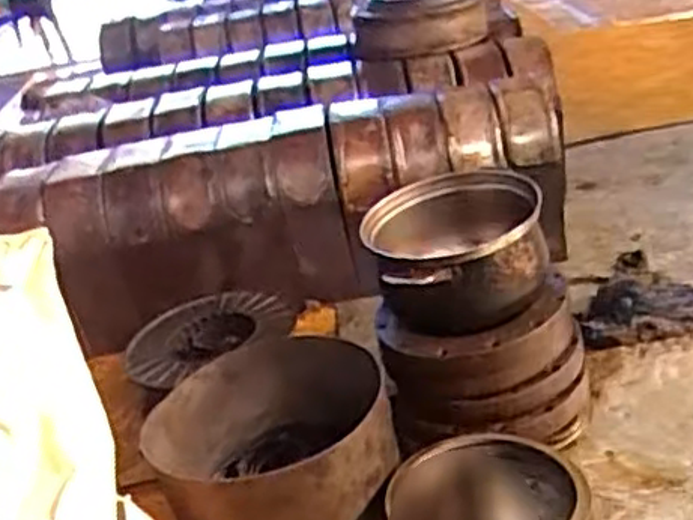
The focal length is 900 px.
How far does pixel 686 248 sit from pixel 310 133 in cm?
64.0

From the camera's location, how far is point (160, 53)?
2.713m

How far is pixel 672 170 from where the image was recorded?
1.704 meters

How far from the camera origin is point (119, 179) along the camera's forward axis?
149.1 cm

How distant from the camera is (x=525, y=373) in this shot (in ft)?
3.239

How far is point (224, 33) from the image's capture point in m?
2.594

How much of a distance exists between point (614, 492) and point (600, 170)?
2.998 ft

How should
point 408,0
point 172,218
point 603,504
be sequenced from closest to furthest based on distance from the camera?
point 603,504 < point 172,218 < point 408,0

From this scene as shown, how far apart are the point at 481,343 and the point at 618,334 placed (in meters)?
0.273

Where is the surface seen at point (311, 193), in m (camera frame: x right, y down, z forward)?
(-0.053, -0.107, 1.445)

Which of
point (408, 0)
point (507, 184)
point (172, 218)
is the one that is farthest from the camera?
point (408, 0)

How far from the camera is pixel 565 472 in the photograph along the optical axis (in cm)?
93.9

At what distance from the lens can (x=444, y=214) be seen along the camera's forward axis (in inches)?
43.77

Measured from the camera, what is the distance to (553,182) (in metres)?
1.342

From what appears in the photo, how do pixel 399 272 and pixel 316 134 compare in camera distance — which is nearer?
pixel 399 272

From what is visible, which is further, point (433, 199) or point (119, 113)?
point (119, 113)

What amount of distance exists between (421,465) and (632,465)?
0.236 meters

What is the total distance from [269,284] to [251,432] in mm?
399

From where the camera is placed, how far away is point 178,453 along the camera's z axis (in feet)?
3.499

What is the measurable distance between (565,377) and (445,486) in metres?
0.186

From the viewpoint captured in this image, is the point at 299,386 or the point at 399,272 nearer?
the point at 399,272

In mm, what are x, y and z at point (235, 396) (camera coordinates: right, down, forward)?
(-133, 165, 1118)

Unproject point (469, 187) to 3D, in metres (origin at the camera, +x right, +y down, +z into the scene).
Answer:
(0.155, -0.092, 1.116)
